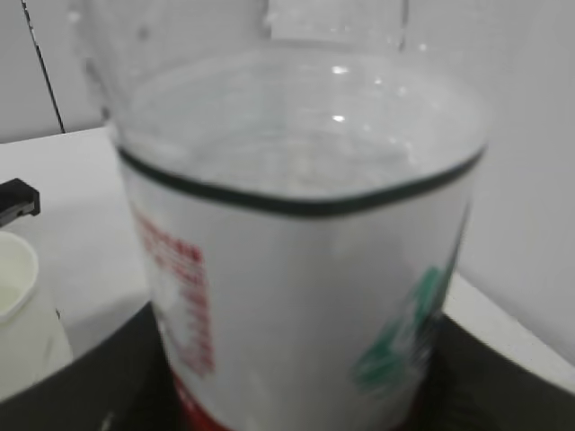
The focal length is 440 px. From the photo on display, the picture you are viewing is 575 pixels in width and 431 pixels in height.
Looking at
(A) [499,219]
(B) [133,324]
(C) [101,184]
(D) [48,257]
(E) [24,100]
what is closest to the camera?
(B) [133,324]

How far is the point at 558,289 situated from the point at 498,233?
0.199ft

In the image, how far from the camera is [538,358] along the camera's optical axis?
1.003ft

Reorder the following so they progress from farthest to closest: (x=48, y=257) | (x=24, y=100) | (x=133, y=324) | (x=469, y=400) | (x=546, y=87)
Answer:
(x=24, y=100)
(x=48, y=257)
(x=546, y=87)
(x=133, y=324)
(x=469, y=400)

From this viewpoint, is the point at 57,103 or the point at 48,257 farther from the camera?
the point at 57,103

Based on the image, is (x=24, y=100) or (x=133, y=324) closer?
(x=133, y=324)

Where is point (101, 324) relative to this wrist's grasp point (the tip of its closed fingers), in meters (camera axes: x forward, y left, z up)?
(0.243, 0.153, -0.077)

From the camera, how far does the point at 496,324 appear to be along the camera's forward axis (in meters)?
0.345

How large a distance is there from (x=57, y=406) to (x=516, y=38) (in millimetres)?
314

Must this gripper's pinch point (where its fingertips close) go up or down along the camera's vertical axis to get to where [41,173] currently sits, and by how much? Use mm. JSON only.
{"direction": "up", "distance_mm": 63}

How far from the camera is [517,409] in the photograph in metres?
0.059

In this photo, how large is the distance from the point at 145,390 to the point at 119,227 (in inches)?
18.39

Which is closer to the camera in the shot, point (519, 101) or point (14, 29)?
point (519, 101)

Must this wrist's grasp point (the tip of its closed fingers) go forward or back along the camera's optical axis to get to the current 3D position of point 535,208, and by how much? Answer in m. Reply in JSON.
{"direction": "forward", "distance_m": 0.175}

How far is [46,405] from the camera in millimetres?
62

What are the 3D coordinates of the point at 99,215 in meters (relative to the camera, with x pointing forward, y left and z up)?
(0.533, 0.229, -0.019)

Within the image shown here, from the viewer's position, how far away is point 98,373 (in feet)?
0.233

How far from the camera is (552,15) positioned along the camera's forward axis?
25.6 centimetres

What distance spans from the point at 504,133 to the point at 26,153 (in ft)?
2.328

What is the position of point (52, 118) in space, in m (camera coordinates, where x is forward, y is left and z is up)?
(0.769, 0.410, 0.140)

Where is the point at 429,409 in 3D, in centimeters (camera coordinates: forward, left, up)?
(7.3, -2.3, -3.5)

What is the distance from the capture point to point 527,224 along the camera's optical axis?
30.6 centimetres

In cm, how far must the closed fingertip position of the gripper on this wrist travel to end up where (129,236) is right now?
40.8

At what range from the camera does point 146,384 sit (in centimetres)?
7.2

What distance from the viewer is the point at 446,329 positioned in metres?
0.085

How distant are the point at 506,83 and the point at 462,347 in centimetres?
26.9

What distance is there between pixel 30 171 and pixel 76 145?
10.0cm
